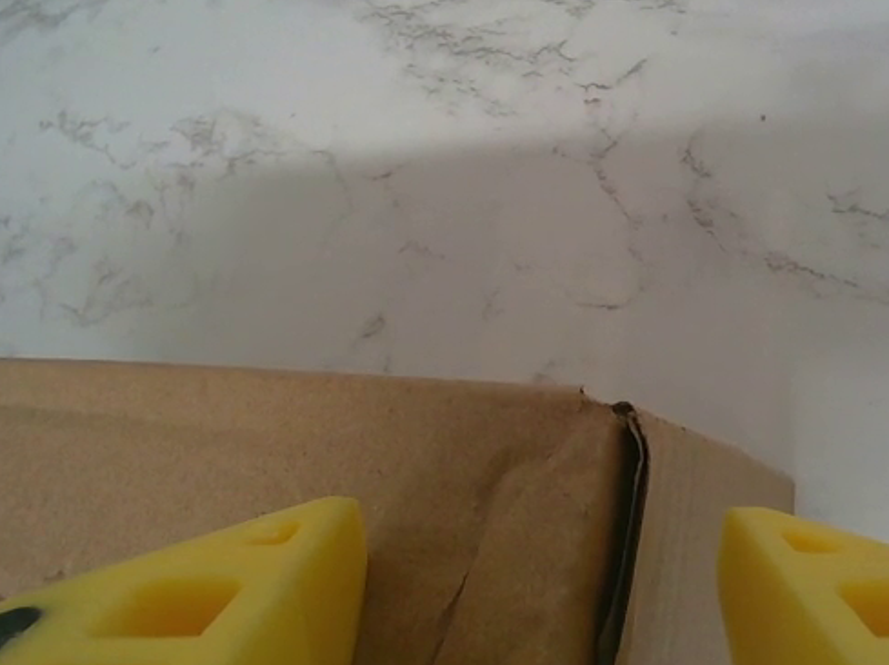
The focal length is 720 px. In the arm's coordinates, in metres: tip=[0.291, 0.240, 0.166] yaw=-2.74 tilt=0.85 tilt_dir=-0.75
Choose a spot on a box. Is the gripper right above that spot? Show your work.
Box: pixel (546, 518)
Going straight down, the gripper lands at: (544, 541)
Gap right in the picture ~ 0.005 m
Gap up in the picture ~ 0.003 m
Picture right, in the arm's axes = (cos(yaw), sin(yaw)) = (cos(-2.74), sin(-2.74)) = (-0.920, -0.391)
Picture up, in the arm's axes = (-sin(yaw), cos(yaw)) = (0.391, -0.920)
Move = gap right * picture right + gap up * picture up = 0.005 * (-0.920, -0.391) + 0.003 * (0.391, -0.920) = (-0.003, -0.005) m
New position = tip + move = (0.291, 0.240) + (-0.003, -0.005) = (0.288, 0.235) m
Length of the move = sqrt((-0.003)**2 + (-0.005)**2) = 0.006 m
Lined up (within 0.02 m)? 0.006 < 0.02, so yes
